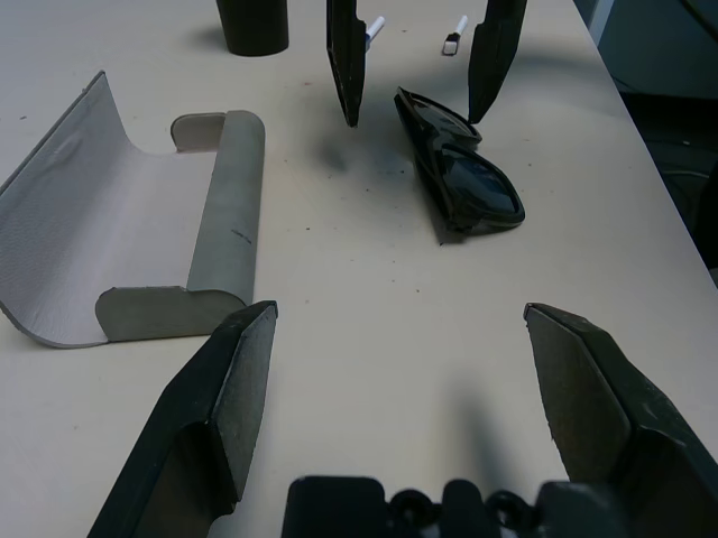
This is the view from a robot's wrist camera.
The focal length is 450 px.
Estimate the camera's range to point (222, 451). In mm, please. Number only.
81
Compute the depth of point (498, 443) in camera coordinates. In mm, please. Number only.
140
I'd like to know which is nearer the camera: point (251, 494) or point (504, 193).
point (251, 494)
